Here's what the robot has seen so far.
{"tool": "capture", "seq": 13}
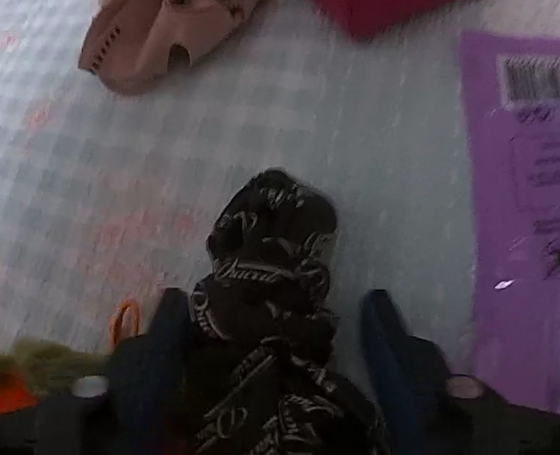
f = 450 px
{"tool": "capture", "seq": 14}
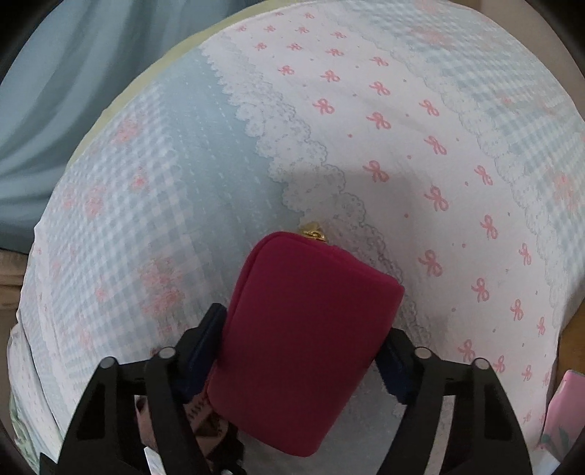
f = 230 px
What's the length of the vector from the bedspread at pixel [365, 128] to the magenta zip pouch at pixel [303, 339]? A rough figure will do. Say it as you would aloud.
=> Twelve centimetres
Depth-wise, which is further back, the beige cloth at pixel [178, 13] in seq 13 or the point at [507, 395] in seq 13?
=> The beige cloth at pixel [178, 13] in seq 13
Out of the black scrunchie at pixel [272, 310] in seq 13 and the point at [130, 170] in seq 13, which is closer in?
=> The black scrunchie at pixel [272, 310] in seq 13
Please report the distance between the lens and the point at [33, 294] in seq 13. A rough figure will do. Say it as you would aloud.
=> Fifteen centimetres
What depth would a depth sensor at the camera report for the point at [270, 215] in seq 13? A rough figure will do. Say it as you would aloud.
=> Twelve centimetres
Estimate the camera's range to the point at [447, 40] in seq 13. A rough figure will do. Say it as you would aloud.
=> Fourteen centimetres
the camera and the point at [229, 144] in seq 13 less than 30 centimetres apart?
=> Yes
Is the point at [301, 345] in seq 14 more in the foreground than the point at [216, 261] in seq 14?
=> Yes
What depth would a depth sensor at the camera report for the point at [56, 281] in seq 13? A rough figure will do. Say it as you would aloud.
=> Fifteen centimetres
